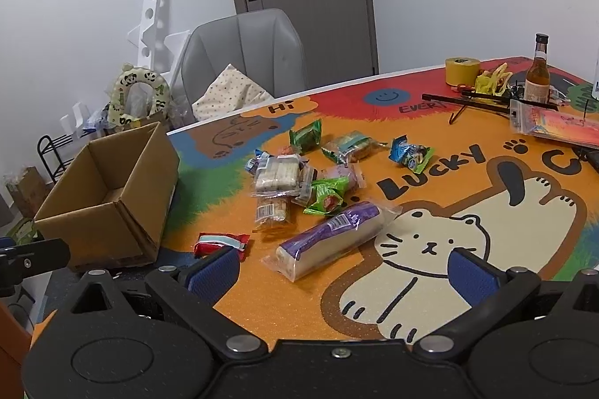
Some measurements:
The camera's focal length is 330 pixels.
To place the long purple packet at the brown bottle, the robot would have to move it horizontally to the right in the image.
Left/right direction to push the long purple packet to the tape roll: right.
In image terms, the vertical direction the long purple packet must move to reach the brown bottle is up.
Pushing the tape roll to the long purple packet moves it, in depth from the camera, closer
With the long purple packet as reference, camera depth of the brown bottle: farther.
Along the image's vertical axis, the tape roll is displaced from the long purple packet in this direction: up.
